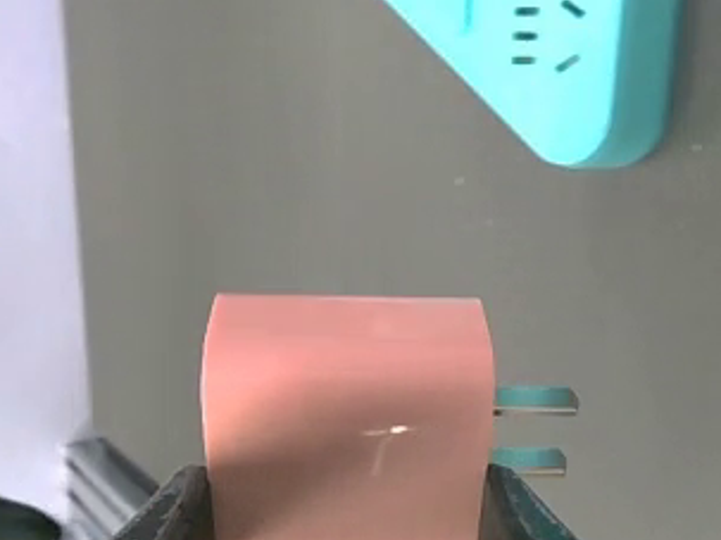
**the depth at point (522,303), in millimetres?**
I'd say 316 mm.

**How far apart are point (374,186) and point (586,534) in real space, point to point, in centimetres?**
Roughly 16.2 cm.

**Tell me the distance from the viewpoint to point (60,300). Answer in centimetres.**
Approximately 79.5 cm.

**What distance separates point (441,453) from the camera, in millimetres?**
136 mm or so.

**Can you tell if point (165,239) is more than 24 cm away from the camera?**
Yes

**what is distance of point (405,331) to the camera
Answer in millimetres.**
I'd estimate 139 mm.

